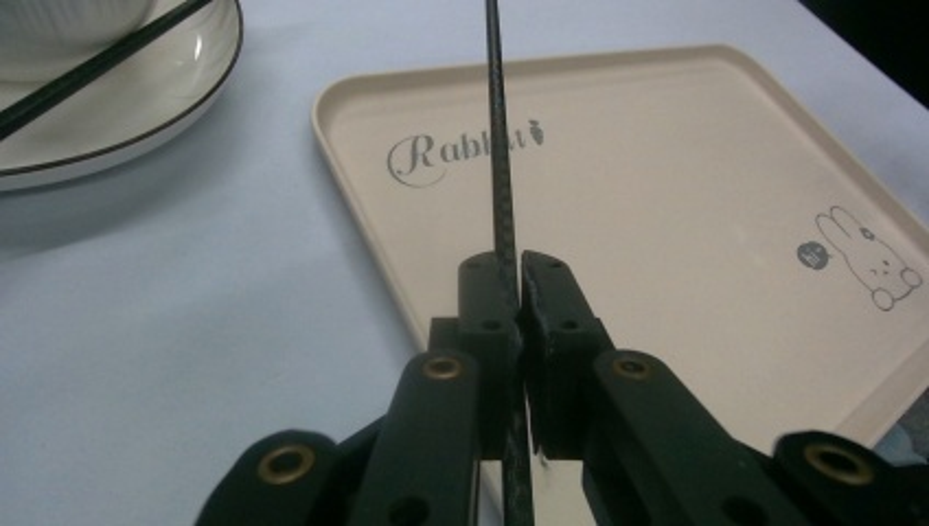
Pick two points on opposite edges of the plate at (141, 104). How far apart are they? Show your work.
True span ≈ 10.2 cm
Edges: (9, 190), (242, 37)
Apparent span = sqrt((242 - 9)^2 + (190 - 37)^2) = 279 px
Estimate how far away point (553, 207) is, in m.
0.25
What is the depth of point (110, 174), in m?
0.19
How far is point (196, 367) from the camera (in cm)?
16.2
